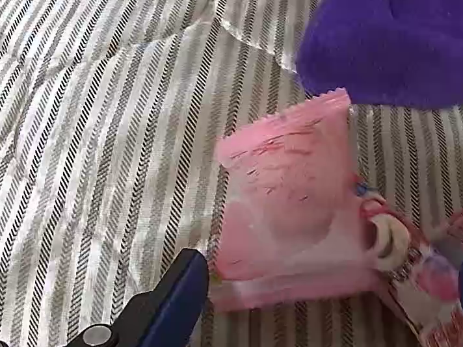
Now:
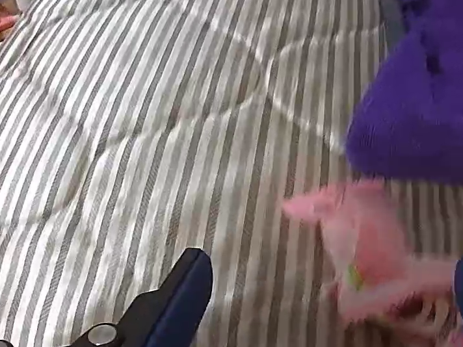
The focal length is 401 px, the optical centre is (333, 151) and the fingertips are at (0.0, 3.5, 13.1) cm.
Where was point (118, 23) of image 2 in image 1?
out of view
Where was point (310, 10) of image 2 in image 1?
out of view
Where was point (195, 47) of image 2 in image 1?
out of view
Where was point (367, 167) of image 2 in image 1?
[321, 84]
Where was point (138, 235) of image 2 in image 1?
[70, 166]
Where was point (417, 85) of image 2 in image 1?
[375, 1]
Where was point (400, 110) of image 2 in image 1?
[357, 27]
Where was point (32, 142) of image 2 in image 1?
out of view
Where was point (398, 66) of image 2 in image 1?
out of view
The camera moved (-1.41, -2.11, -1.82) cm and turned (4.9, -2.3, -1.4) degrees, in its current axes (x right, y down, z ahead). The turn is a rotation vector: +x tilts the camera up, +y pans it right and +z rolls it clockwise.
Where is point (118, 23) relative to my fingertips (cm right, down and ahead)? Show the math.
In image 1: out of view, so can't triangulate
Depth ≈ 20.9 cm
Right of the camera ≈ -13.1 cm
Down from the camera ≈ -7.8 cm
From the fingertips = (right, down, depth) − fingertips = (-13.1, -7.8, 20.9) − (0.0, 3.5, 13.1) = (-13.1, -11.3, 7.8) cm
Between the fingers? no
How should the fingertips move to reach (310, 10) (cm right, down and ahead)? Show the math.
In image 1: out of view, so can't triangulate
Depth ≈ 25.0 cm
Right of the camera ≈ -1.5 cm
Down from the camera ≈ -9.2 cm
From the fingertips = (right, down, depth) − fingertips = (-1.5, -9.2, 25.0) − (0.0, 3.5, 13.1) = (-1.5, -12.7, 11.9) cm
Between the fingers? no
